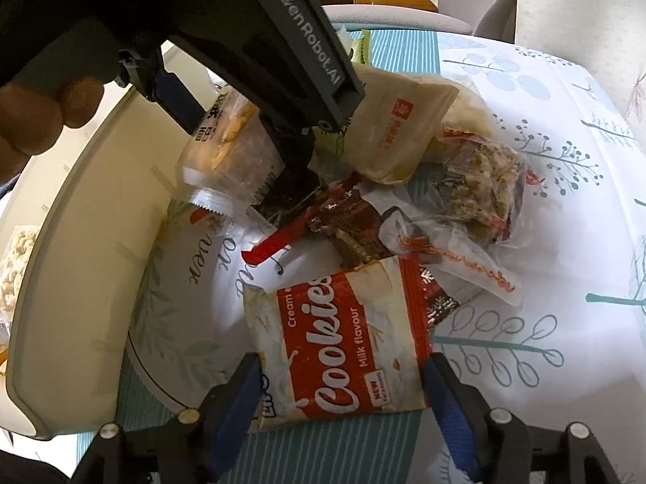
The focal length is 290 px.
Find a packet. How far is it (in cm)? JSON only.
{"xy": [343, 345], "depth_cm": 11.9}
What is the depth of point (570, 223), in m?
0.138
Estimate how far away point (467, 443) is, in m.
0.069
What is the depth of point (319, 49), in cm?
6.9
